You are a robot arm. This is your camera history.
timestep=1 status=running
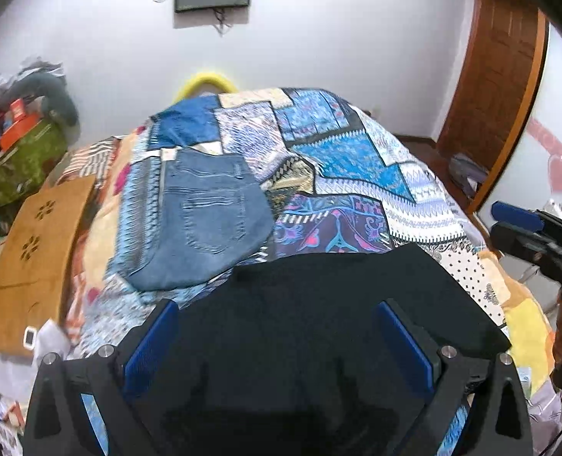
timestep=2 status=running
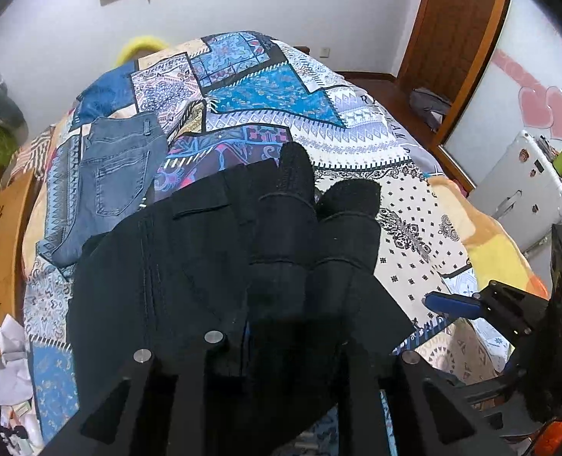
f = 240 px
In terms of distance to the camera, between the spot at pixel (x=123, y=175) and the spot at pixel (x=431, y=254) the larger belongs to the spot at pixel (x=123, y=175).
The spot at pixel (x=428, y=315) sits 17.1 cm from the camera.
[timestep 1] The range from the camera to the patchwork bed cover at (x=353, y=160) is 46.9 cm.
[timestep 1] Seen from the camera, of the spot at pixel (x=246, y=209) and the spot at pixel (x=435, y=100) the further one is the spot at pixel (x=435, y=100).
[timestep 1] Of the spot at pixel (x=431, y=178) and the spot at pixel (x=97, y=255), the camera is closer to the spot at pixel (x=97, y=255).
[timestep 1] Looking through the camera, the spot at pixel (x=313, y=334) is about 19.0 cm away.
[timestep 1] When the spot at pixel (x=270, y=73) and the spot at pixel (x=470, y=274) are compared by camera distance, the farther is the spot at pixel (x=270, y=73).
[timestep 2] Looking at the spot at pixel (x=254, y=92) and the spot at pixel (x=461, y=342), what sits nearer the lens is the spot at pixel (x=461, y=342).
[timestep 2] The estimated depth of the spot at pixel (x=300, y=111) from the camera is 38.4 cm.
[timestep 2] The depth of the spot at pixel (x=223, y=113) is 32.8 cm.
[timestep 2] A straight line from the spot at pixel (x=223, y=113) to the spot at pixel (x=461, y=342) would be 41.7 cm long.
